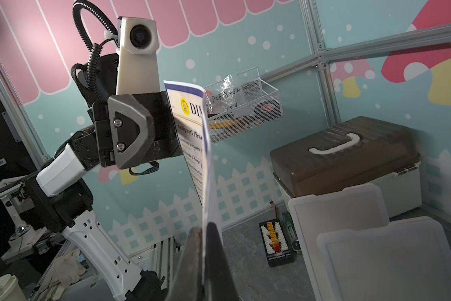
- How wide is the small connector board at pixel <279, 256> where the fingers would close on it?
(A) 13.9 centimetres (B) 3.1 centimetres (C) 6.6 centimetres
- C
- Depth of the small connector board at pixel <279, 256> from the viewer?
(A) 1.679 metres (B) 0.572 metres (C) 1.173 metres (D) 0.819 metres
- B
